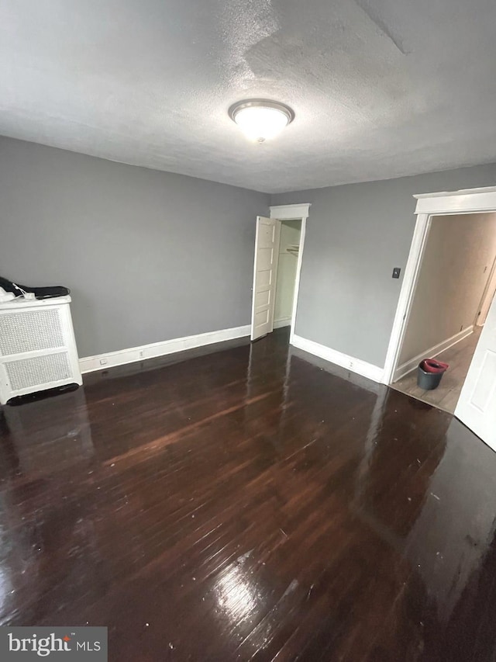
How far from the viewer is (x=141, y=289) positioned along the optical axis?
347 cm

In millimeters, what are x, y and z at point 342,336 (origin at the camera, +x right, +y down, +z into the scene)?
(1346, 77, 3807)

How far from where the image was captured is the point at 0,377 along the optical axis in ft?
8.43

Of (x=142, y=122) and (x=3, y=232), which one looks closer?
(x=142, y=122)

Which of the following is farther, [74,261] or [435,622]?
[74,261]

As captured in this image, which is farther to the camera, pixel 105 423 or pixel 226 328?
pixel 226 328

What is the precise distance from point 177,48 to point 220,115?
621 millimetres

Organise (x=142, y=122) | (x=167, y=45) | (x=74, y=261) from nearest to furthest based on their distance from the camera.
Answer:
(x=167, y=45) → (x=142, y=122) → (x=74, y=261)

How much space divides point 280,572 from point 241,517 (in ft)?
1.19

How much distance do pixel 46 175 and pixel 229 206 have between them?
221 centimetres

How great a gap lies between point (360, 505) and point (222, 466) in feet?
3.27

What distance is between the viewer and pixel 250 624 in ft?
4.01

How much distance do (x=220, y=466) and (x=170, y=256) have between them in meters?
2.69

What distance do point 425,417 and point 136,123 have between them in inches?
144

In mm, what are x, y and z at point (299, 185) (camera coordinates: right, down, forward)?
(709, -1993, 3693)

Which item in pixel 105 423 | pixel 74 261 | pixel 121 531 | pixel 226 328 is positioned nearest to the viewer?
pixel 121 531

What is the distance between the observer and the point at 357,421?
105 inches

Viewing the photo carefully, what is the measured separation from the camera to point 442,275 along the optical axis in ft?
11.5

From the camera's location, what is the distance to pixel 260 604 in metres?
1.29

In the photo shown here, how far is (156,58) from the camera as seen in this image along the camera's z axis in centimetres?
123

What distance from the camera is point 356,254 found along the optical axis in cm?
348

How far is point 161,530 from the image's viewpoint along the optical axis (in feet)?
5.21

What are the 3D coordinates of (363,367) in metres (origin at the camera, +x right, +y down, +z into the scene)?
(1.55, 0.49, 3.62)
